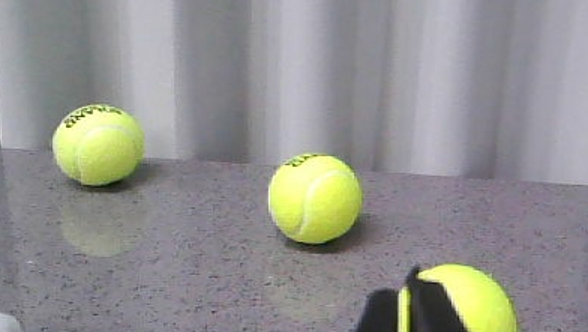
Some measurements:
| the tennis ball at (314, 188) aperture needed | 0.066 m |
